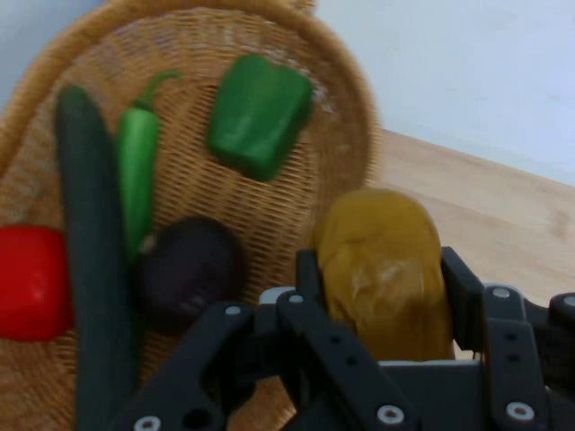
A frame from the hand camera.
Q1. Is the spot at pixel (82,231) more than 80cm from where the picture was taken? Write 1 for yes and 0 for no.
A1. 0

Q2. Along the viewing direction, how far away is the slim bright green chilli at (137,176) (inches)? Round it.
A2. 16in.

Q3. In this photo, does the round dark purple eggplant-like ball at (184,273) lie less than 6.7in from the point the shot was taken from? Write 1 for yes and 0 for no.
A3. 0

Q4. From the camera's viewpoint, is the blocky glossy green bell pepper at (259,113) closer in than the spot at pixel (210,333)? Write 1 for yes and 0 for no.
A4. 0

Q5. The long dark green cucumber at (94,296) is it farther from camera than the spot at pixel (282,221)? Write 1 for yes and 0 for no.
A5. 0

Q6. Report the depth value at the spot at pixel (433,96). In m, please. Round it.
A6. 0.46m.

